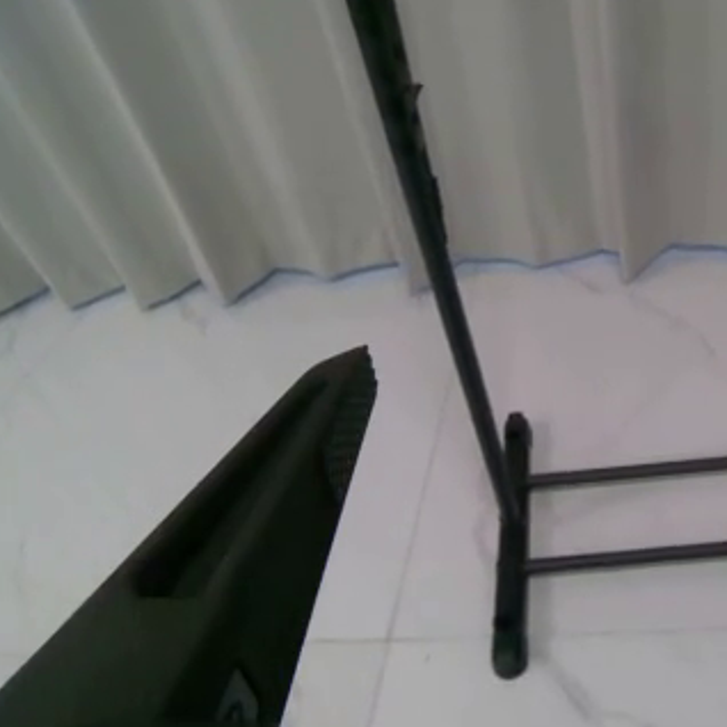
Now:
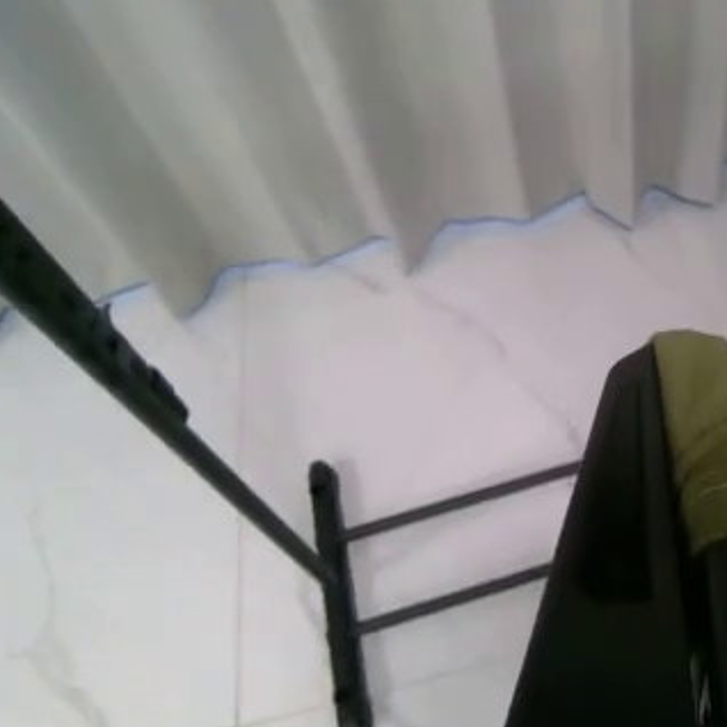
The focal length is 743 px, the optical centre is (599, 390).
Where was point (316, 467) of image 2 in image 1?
[515, 417]
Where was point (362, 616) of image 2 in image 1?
[535, 556]
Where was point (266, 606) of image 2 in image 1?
[441, 535]
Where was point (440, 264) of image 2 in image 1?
[659, 278]
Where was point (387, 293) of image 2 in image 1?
[605, 295]
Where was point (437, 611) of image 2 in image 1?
[614, 571]
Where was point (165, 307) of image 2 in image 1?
[405, 283]
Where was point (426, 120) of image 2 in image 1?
[676, 132]
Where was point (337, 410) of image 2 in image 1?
[542, 381]
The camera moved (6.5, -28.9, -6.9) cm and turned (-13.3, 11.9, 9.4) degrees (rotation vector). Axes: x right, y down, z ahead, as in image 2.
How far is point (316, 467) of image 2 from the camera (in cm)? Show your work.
In image 1: (515, 417)
Lens distortion: small
Corrected for the turn = (515, 417) rotated by (13.3, -11.9, -9.4) degrees = (341, 268)
Parallax in y = 268 - 467 = -199 px
Pixels from centre = 268 - 390 = -122 px
Depth = (focal length · move down - pixels from centre · move ahead) / parallax = (743 · (-28.9) - (-122) · (-6.9)) / (-199) = (-21472.7 - 841.8) / (-199) = -22314.5 / (-199) = 112.1 cm
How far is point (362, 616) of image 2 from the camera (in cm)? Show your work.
In image 1: (535, 556)
Lens distortion: small
Corrected for the turn = (535, 556) rotated by (13.3, -11.9, -9.4) degrees = (393, 405)
Parallax in y = 405 - 616 = -211 px
Pixels from centre = 405 - 390 = 15 px
Depth = (focal length · move down - pixels from centre · move ahead) / parallax = (743 · (-28.9) - 15 · (-6.9)) / (-211) = (-21472.7 - (-103.5)) / (-211) = -21369.2 / (-211) = 101.3 cm
